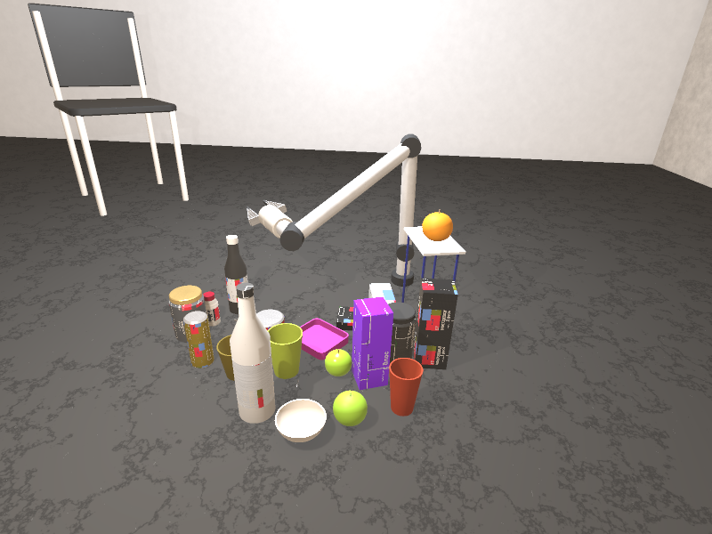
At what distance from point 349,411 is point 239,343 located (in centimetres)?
25.3

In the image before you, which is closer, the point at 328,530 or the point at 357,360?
the point at 328,530

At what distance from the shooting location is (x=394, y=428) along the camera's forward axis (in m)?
0.857

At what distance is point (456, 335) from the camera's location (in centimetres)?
115.3

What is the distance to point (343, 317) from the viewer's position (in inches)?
46.12

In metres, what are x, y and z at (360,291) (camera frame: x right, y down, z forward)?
(0.013, 0.080, 1.358)

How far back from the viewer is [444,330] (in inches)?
38.32

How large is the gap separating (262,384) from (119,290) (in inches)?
30.17

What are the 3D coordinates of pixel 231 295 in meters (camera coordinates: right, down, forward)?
(-0.354, 0.080, 1.191)

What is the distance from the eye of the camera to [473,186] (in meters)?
2.545

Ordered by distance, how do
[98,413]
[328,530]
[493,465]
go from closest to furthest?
[328,530], [493,465], [98,413]

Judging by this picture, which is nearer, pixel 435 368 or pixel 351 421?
pixel 351 421

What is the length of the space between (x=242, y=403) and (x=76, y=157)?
1891 mm

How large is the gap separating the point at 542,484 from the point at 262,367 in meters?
0.555

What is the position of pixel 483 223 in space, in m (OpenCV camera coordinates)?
(0.600, -0.203, 1.960)

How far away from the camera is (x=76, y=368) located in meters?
0.990

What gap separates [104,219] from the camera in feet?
6.138

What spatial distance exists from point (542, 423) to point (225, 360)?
0.697m

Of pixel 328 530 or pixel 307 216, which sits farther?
pixel 307 216

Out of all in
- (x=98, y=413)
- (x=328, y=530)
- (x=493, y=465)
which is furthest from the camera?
(x=98, y=413)

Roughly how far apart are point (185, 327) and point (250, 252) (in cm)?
67.8

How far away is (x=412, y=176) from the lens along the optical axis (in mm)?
1243

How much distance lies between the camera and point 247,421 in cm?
85.9
